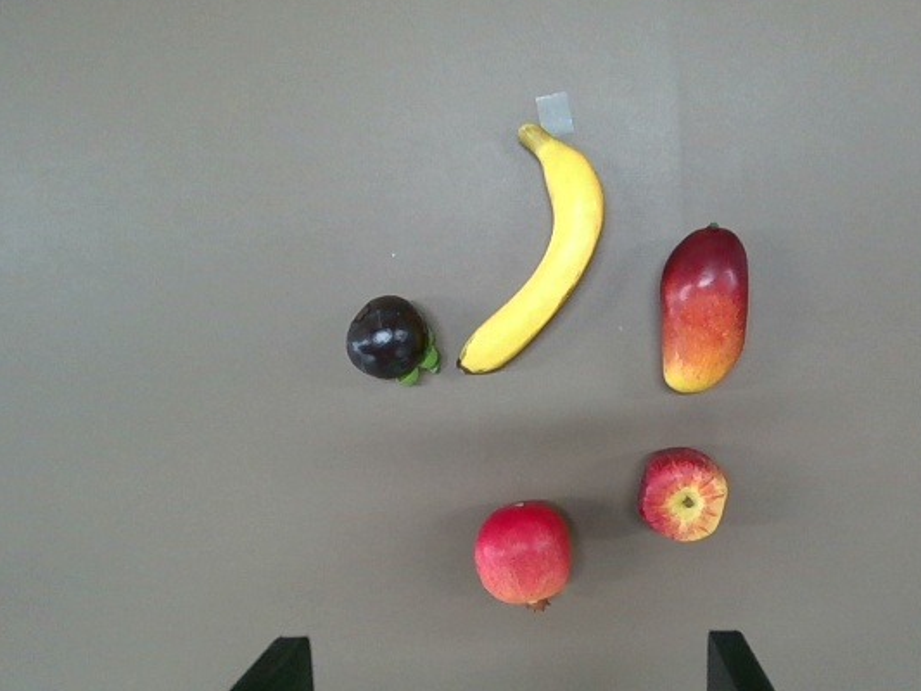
Q1. The pomegranate seen at [522, 545]: nearer than 500 mm to the end effector's fingertips?
A1. Yes.

Q2. I'm trying to aim at the banana seen at [576, 194] — tell me the sideways and up/down shift. Roughly is fine.
A2. That's 24 mm right and 179 mm up.

Q3. How far does the hand need to go straight ahead to be even with the apple seen at [683, 488]? Roughly is fine.
A3. Roughly 322 mm ahead of the tips.

